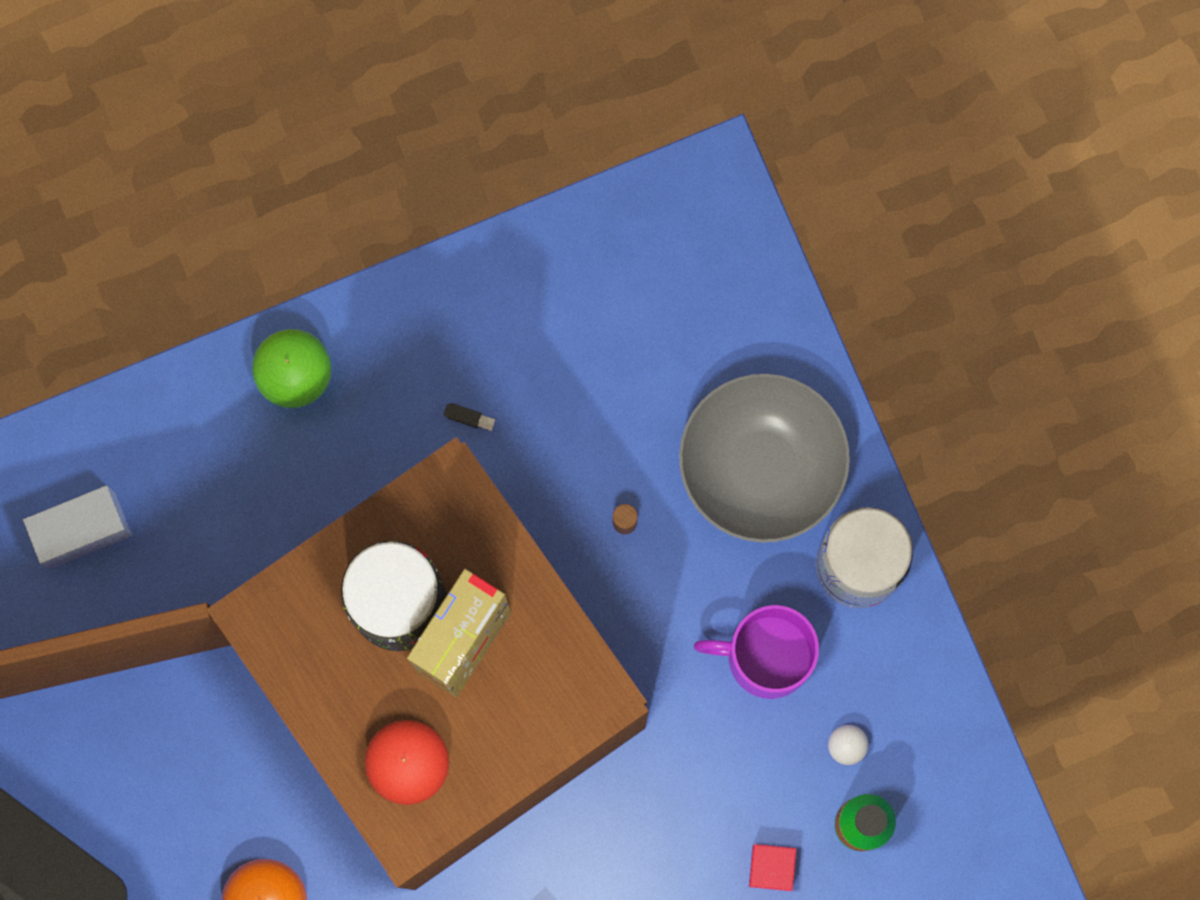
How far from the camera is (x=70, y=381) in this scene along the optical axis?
4205 mm

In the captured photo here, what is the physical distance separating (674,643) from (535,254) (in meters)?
0.423

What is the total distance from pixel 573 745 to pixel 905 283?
141.9 cm

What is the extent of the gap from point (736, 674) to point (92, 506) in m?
0.661

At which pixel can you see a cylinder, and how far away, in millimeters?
[625, 519], 3219 millimeters

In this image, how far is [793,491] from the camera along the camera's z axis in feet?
10.722

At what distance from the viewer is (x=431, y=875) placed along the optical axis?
10.332ft

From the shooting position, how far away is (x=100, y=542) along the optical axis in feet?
10.601

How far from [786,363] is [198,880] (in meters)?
0.787

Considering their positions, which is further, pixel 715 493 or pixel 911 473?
pixel 911 473

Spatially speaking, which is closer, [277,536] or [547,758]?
[547,758]

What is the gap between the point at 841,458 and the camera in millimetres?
3237

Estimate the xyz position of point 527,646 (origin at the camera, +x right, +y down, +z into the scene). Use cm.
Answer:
(-6.7, 18.0, 297.0)

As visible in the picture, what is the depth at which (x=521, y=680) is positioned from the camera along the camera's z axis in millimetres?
2965

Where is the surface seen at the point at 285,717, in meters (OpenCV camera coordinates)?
(-0.288, 0.245, 2.961)

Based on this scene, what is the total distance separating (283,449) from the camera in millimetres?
3281

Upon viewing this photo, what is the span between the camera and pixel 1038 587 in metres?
4.162

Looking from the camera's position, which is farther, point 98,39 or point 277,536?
point 98,39

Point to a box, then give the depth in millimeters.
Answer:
[460,633], 2793 millimeters
